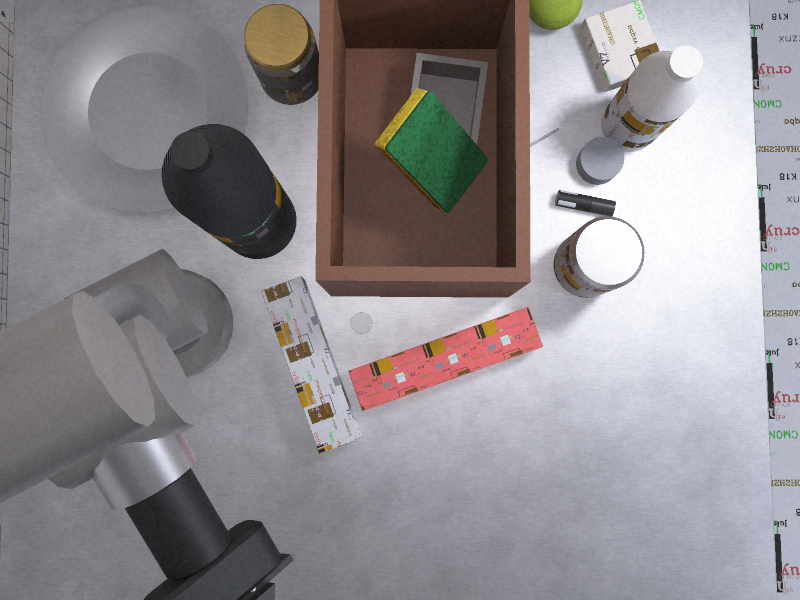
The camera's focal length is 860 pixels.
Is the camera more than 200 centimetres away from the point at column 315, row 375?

no

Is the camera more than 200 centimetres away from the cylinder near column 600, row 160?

no

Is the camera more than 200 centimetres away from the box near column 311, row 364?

no

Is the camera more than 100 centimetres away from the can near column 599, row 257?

no

